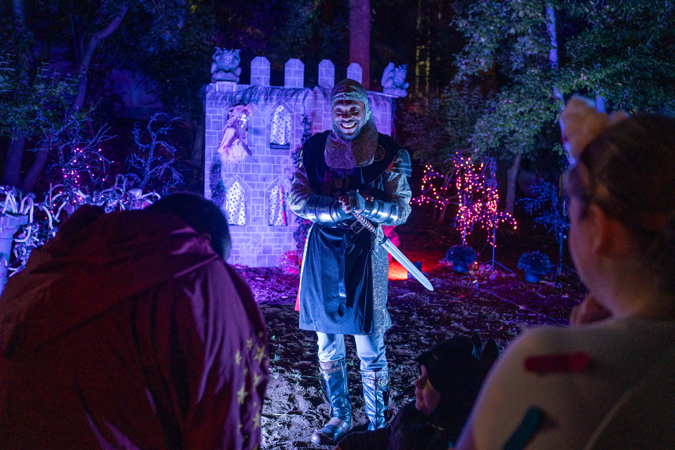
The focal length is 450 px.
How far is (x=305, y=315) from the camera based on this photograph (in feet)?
9.87

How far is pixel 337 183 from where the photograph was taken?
2.99 metres

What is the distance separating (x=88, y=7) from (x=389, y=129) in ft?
22.9

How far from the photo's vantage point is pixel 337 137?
2994 millimetres

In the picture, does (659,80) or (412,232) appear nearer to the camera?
(659,80)

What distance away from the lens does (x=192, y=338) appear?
1141 mm

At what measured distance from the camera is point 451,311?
697 cm

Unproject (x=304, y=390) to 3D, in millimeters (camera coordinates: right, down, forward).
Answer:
(-296, 1469, 3959)

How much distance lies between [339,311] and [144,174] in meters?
6.26

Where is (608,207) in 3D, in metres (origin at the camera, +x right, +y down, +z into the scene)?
(0.50, -0.03, 0.81)

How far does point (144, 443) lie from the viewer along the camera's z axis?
1.19 meters

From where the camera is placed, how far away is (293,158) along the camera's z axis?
9820 millimetres

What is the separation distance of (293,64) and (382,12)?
8459 millimetres

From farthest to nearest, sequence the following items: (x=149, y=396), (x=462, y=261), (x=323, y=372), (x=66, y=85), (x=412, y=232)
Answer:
(x=412, y=232) → (x=462, y=261) → (x=66, y=85) → (x=323, y=372) → (x=149, y=396)

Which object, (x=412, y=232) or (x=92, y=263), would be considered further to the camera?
(x=412, y=232)

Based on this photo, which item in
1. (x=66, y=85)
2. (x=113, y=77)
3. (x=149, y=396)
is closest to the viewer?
(x=149, y=396)

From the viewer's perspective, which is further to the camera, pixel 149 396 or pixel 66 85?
pixel 66 85

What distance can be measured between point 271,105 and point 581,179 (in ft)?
31.2

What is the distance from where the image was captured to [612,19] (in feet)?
22.3

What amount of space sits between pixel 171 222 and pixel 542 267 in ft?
29.8

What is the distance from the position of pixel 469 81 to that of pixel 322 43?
7.47 meters

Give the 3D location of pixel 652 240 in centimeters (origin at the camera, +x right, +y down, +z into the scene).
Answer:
(56, 3, 80)

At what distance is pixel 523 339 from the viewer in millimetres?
757
